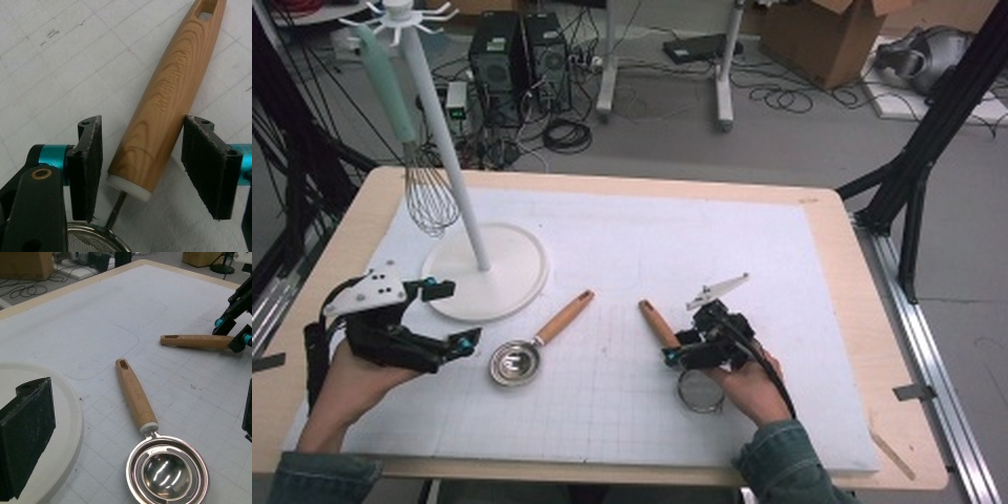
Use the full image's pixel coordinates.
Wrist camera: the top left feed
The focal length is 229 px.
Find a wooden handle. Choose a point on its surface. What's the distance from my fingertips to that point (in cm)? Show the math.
Where the fingertips would meet: pixel (138, 138), depth: about 11.2 cm
Wooden handle: pixel (170, 99), depth: about 10.0 cm
Forward = object depth - fingertip depth = 10.0 - 11.2 = -1.2 cm
Right of the fingertips: about 1.3 cm
Down from the fingertips: about -1.8 cm
Distance = sqrt(forward^2 + right^2 + down^2) = sqrt((-1.2)^2 + 1.3^2 + (-1.8)^2) = 2.5 cm
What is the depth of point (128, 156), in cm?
9.3
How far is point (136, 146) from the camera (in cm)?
9.4
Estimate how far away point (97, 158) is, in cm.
8.5
